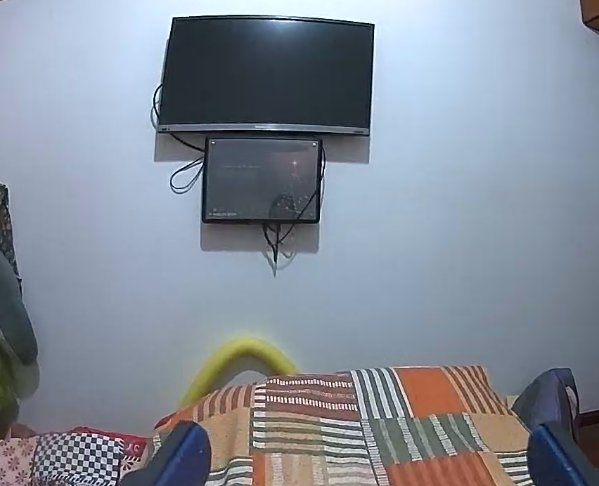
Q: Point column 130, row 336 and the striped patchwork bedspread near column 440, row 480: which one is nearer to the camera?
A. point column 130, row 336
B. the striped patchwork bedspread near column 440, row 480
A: B
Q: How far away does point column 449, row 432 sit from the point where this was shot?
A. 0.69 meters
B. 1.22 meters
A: A
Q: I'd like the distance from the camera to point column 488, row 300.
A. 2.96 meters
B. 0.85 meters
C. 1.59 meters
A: C
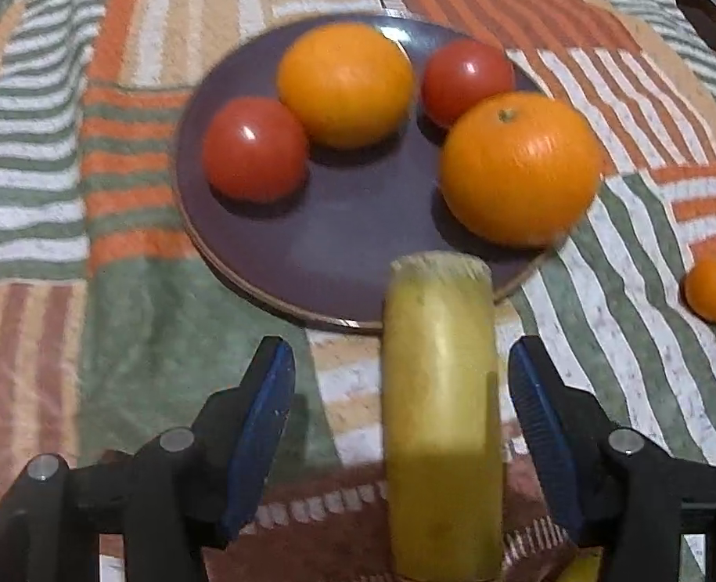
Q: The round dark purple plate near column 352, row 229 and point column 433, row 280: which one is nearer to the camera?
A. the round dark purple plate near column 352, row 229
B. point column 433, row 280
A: B
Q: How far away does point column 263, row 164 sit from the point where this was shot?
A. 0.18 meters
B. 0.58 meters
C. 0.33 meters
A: A
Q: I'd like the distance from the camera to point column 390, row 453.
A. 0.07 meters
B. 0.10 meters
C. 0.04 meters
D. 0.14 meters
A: D
